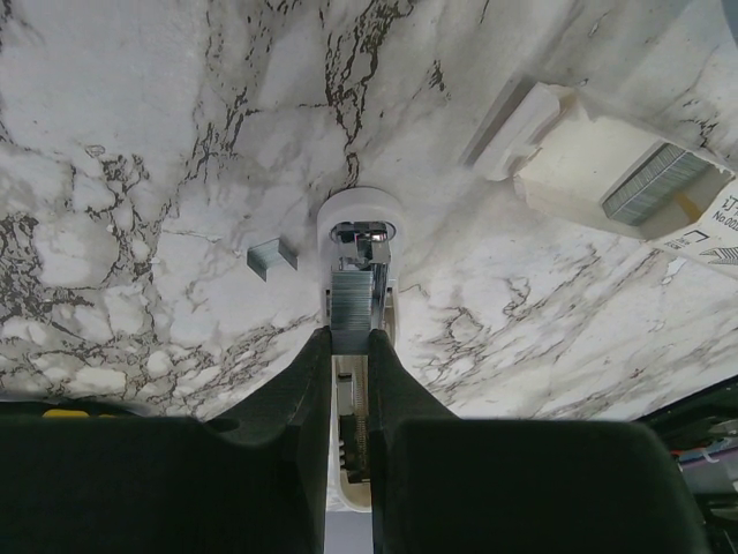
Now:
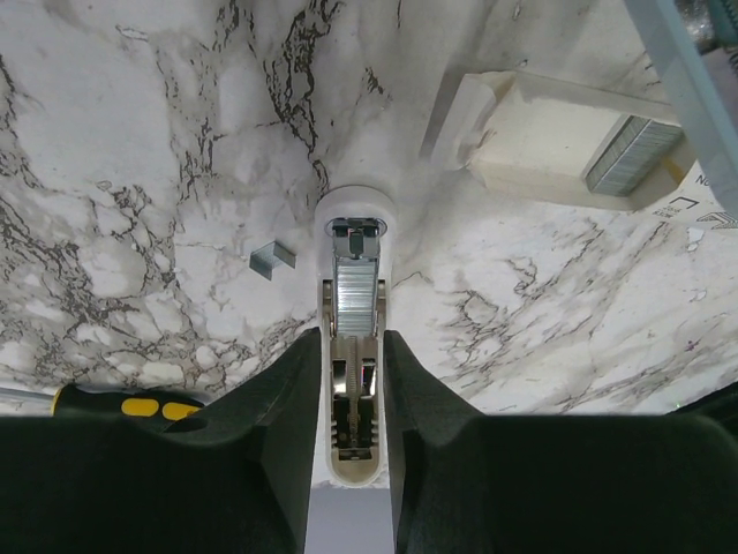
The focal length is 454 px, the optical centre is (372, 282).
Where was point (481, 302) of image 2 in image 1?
[468, 320]
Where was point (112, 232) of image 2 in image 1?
[88, 208]
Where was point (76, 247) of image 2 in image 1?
[35, 222]
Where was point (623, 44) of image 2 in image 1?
[672, 79]
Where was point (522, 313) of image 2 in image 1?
[503, 334]
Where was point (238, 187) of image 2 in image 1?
[256, 172]
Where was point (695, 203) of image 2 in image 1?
[706, 237]
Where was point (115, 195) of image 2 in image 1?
[106, 164]
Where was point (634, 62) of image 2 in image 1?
[676, 98]
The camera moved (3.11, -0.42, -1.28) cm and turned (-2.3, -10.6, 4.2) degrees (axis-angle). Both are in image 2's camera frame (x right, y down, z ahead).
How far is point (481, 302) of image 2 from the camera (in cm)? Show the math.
Match in image 1: (468, 320)
Lens distortion: small
Without the rotation = (468, 320) rotated by (2.3, 10.6, -4.2) degrees = (562, 293)
Shift in x = 562 - 481 = 81 px
Pixels from centre = 562 - 372 = 190 px
Depth = (focal length · move right - pixels from centre · move ahead) / shift = (454 · 3.11 - 190 · (-1.28)) / 81 = (1411.94 - (-243.2)) / 81 = 1655.14 / 81 = 20.4 cm
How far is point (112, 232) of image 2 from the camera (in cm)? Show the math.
Match in image 1: (88, 208)
Lens distortion: small
Without the rotation = (88, 208) rotated by (2.3, 10.6, -4.2) degrees = (188, 213)
Shift in x = 188 - 112 = 76 px
Pixels from centre = 188 - 372 = -184 px
Depth = (focal length · move right - pixels from centre · move ahead) / shift = (454 · 3.11 - (-184) · (-1.28)) / 76 = (1411.94 - 235.52) / 76 = 1176.42 / 76 = 15.5 cm
